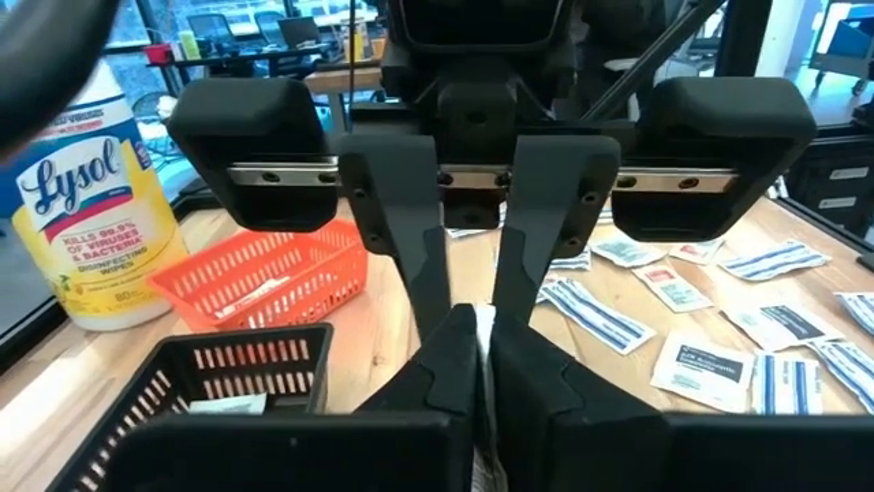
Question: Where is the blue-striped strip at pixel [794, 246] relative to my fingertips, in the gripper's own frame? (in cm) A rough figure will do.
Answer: It's 32 cm right, 8 cm down and 28 cm forward in the gripper's frame.

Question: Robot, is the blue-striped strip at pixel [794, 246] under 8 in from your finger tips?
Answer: no

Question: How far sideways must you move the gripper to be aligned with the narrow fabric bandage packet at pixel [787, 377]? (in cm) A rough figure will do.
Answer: Just about 21 cm right.

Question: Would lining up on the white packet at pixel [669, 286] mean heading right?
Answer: yes

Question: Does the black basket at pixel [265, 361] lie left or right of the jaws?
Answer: My answer: left.

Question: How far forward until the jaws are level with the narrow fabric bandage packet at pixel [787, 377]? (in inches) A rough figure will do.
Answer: Roughly 5 in.

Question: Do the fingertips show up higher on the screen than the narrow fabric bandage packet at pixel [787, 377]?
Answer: Yes.

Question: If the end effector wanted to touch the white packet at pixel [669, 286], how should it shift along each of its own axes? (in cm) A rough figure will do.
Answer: In the gripper's frame, the offset from the fingertips to the white packet at pixel [669, 286] is 18 cm right, 10 cm down and 24 cm forward.

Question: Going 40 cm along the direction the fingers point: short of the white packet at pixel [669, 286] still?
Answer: no

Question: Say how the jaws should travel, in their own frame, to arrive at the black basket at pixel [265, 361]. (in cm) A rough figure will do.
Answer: Using the gripper's own axes, the move from the fingertips to the black basket at pixel [265, 361] is 12 cm left, 11 cm down and 15 cm forward.

